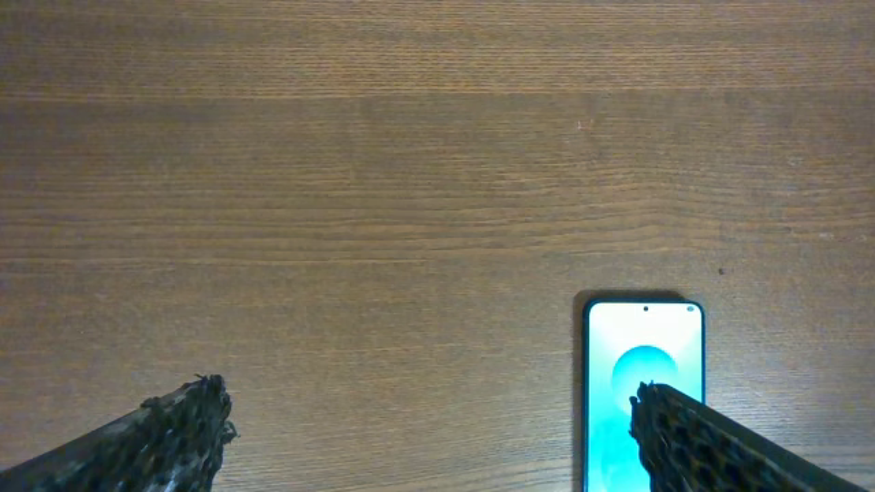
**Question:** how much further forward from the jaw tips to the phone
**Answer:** Approx. 0.154 m.

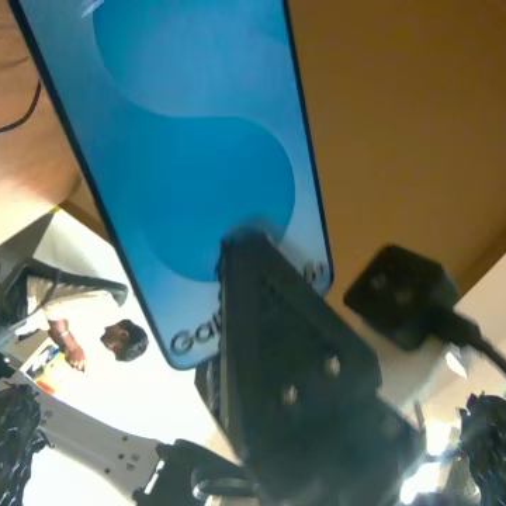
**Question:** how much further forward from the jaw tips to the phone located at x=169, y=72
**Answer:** Approx. 0.076 m.

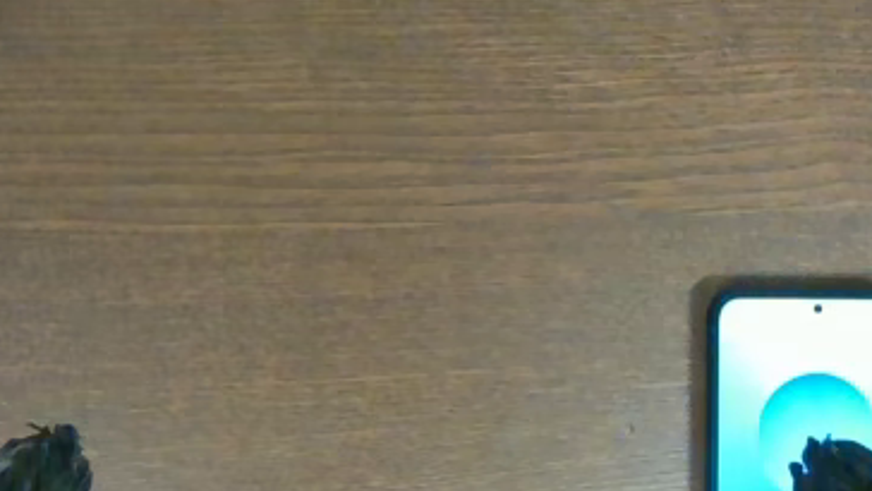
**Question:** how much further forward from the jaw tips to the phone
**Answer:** Approx. 0.154 m.

